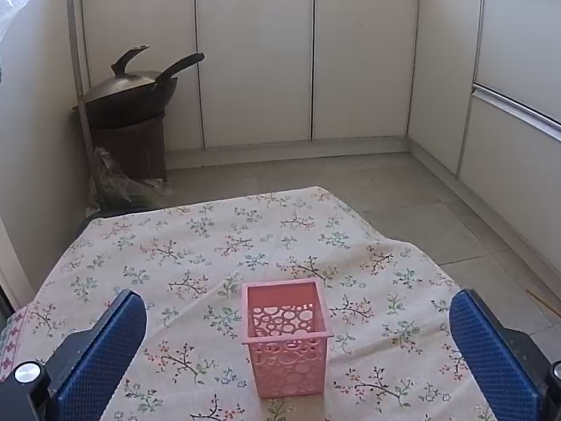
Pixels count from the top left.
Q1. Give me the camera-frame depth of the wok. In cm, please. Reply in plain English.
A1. Looks like 88.8 cm.

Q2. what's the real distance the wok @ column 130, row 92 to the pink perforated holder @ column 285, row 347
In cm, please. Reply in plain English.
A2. I get 82.9 cm.

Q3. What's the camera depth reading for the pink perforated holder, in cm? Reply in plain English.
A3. Estimated at 29.8 cm.

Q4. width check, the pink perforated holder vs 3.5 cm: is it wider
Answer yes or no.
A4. yes

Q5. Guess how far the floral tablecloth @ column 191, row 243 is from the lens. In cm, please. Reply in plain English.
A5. The camera is 55.2 cm from the floral tablecloth.

